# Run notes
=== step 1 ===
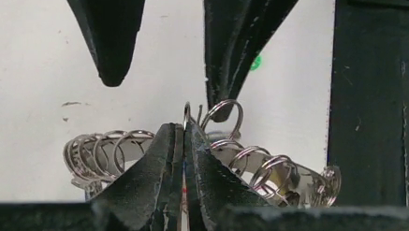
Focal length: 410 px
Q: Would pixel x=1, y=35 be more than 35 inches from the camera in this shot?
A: No.
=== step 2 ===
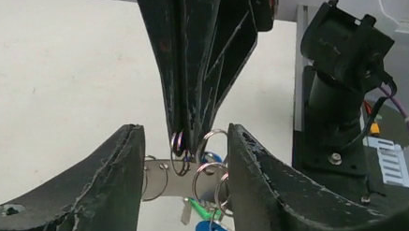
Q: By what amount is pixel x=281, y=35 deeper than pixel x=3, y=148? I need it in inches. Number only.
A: 8.9
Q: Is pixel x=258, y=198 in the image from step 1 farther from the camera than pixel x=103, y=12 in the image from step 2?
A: No.
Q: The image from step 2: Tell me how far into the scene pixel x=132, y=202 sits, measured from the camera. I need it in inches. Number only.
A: 4.7
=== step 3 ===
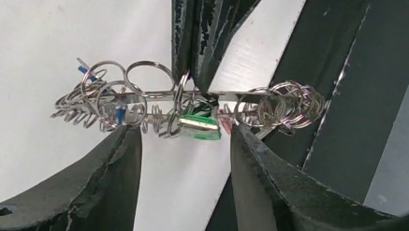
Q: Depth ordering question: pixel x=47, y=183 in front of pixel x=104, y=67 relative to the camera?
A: Yes.
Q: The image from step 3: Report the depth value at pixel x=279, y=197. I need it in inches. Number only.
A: 3.3
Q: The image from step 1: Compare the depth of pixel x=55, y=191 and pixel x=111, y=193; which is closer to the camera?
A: pixel x=111, y=193
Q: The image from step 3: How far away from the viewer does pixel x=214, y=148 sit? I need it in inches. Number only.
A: 15.8
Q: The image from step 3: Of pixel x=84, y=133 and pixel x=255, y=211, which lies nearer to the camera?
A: pixel x=255, y=211
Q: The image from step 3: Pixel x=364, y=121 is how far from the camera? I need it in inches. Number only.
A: 16.3
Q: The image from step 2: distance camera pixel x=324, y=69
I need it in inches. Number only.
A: 17.7
